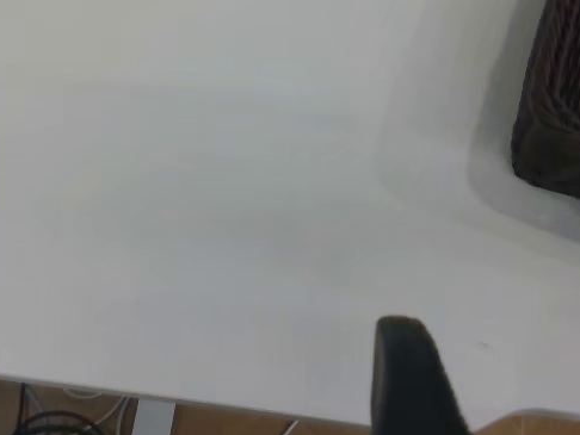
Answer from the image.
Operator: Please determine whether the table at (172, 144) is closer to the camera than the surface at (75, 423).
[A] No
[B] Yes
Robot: [B]
